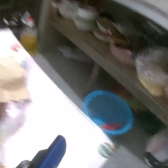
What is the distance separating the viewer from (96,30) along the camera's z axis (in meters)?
0.875

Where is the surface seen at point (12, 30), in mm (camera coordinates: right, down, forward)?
(-677, -489, 1059)

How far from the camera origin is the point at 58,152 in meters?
0.100

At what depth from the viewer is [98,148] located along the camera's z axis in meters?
0.233

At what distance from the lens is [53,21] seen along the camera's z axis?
1013 mm

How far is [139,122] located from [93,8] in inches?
35.03

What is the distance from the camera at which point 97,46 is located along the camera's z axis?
2.621ft

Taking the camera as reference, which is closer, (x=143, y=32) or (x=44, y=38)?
(x=143, y=32)

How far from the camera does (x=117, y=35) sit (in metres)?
0.676

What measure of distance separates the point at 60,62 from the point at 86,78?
0.284 m

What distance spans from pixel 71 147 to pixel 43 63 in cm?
102.7

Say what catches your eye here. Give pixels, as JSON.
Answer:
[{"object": "red wrapper", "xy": [111, 127]}]

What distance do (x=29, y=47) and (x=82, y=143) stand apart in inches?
43.51

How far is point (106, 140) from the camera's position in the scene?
0.247 meters

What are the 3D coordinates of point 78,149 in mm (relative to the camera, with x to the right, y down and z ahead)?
(-15, 114, 224)

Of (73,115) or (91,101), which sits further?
(91,101)

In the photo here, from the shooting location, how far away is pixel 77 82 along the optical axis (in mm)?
1073

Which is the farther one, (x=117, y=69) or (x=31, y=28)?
(x=31, y=28)
